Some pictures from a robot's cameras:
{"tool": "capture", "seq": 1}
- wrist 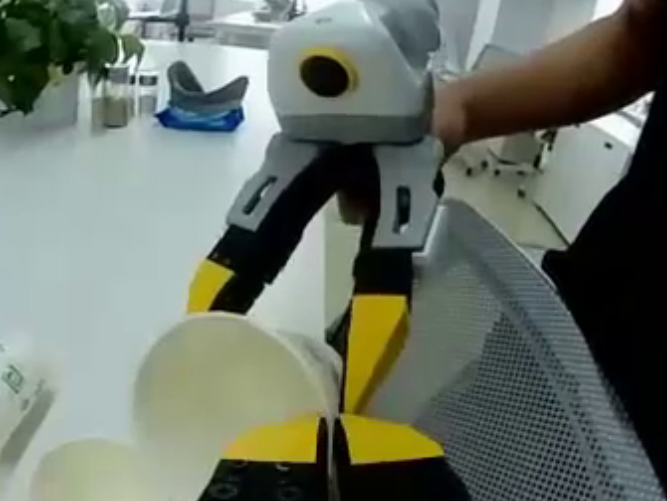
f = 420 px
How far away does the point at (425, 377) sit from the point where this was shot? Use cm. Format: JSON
{"answer_cm": 32.9}
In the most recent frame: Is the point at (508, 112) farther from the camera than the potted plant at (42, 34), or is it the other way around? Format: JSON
{"answer": "potted plant at (42, 34)"}
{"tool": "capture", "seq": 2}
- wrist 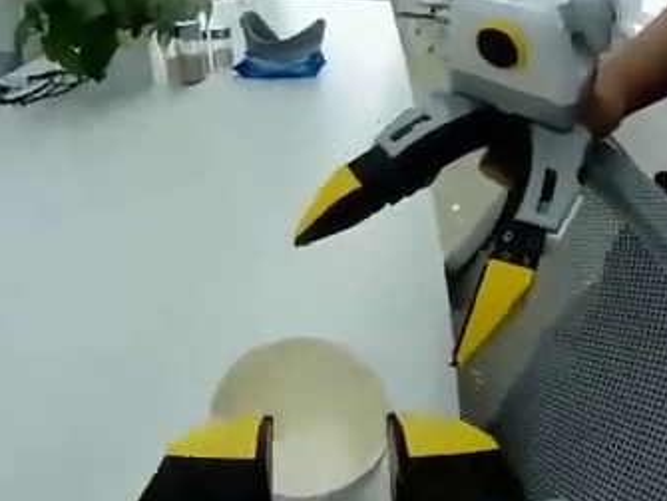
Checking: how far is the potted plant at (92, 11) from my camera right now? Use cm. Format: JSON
{"answer_cm": 53.8}
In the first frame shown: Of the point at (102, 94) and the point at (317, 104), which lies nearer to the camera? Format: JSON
{"answer": "point at (317, 104)"}
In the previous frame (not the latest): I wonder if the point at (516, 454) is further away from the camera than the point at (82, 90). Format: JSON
{"answer": false}
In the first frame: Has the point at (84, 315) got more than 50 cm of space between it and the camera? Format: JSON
{"answer": false}
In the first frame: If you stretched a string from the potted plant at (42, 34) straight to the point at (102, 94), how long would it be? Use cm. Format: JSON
{"answer_cm": 19.8}
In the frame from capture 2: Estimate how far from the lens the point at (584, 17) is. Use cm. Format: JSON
{"answer_cm": 14.9}
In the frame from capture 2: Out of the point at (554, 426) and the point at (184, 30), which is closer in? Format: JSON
{"answer": "point at (554, 426)"}
